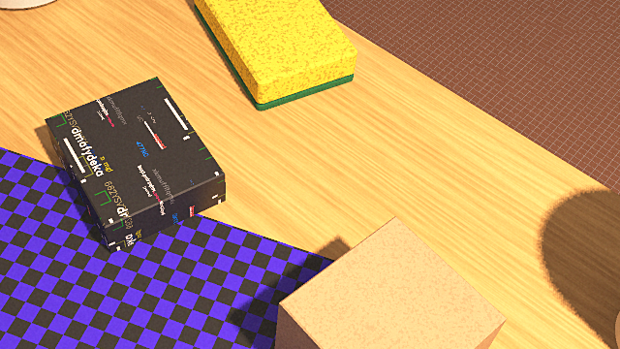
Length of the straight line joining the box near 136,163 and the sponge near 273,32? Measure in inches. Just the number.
5
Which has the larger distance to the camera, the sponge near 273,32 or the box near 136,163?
sponge
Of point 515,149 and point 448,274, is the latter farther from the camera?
no
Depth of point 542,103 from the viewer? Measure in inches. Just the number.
69
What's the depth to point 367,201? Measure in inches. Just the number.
17
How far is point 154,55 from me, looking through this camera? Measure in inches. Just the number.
19
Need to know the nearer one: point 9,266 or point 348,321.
point 348,321
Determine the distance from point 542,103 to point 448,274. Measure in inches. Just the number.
59
